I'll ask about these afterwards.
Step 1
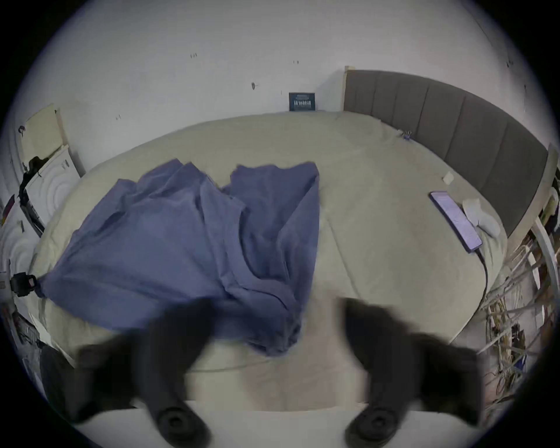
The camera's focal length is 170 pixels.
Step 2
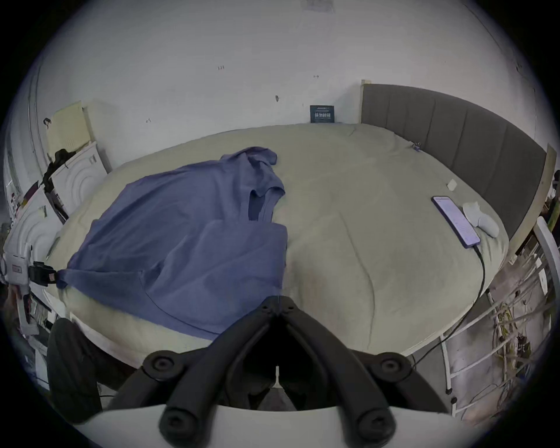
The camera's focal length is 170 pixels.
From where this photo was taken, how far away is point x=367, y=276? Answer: ~19.9 centimeters
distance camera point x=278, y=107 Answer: ~94.9 centimeters
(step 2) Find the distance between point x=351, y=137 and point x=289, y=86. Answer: ~63.7 centimeters
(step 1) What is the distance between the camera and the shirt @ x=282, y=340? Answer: ~14.4 centimeters
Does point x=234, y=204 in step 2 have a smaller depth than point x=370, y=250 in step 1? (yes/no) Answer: No
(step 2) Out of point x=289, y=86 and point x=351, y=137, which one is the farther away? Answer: Point x=289, y=86
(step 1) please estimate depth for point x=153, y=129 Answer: ~78.6 centimeters
